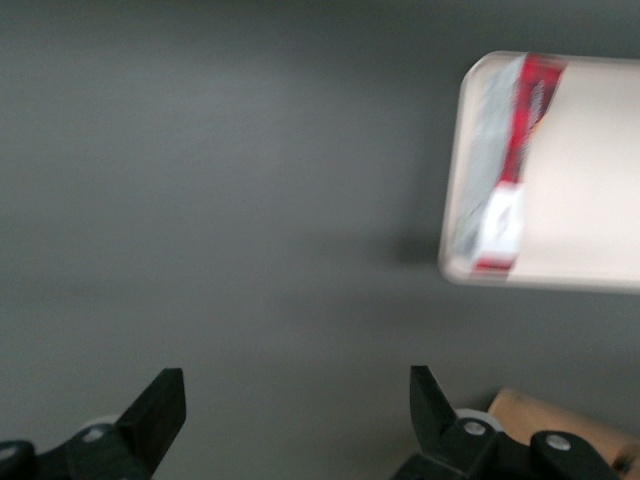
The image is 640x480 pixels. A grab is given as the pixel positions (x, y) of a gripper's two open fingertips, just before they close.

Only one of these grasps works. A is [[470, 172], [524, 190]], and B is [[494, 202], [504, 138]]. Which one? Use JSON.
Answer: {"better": "A", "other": "too_narrow"}

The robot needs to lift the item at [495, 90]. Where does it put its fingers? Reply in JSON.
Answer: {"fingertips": [[469, 166], [529, 174]]}

